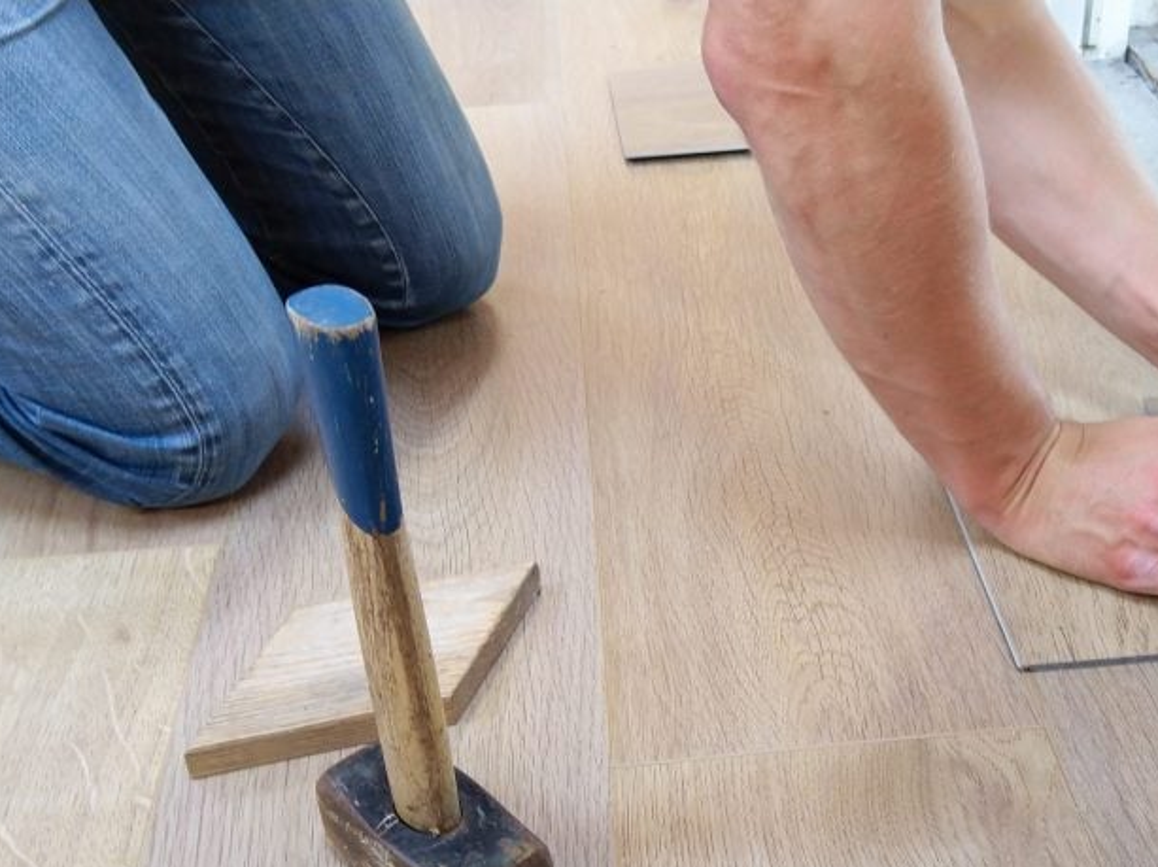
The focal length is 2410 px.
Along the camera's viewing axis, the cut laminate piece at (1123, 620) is 101.2 centimeters out.
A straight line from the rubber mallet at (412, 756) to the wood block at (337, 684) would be 12.6 centimeters long.
